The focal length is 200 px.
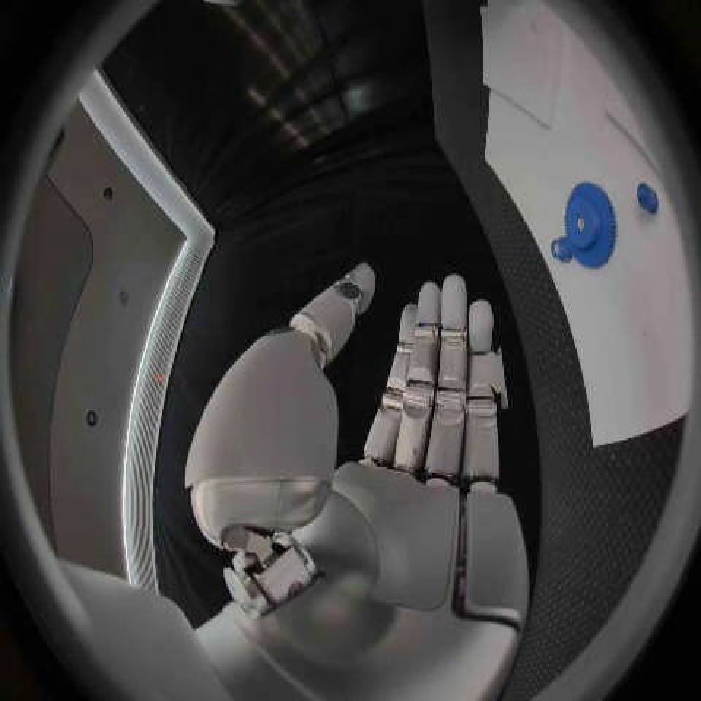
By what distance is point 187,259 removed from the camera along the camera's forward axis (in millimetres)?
1384

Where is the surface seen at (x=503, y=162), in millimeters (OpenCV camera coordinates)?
(222, -224, 196)

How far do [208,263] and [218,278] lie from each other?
0.473m

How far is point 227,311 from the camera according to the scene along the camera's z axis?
41.71 inches

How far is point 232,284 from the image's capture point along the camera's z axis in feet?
3.690

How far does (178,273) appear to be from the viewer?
130.9cm

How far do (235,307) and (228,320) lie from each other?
0.077 meters

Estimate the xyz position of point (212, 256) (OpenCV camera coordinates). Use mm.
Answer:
(-1319, -710, 1518)

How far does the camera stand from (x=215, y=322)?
3.611ft

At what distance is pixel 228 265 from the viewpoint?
125.3 cm

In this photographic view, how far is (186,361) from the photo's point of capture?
3.913ft

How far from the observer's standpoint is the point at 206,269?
58.77 inches

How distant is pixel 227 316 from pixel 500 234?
127.1cm

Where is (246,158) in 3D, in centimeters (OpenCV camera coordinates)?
(-77.0, -110.6, 105.6)

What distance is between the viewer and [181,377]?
1169 millimetres
